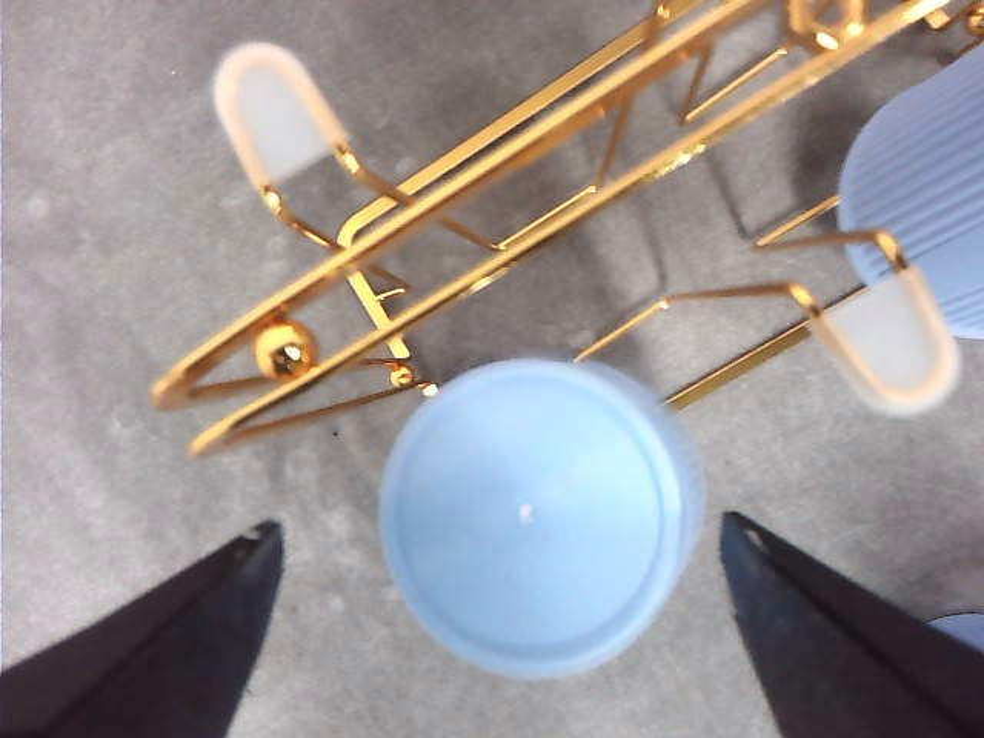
grip width for the outer cup seen at (541,508)	58mm
the outer cup seen at (541,508) camera depth	130mm
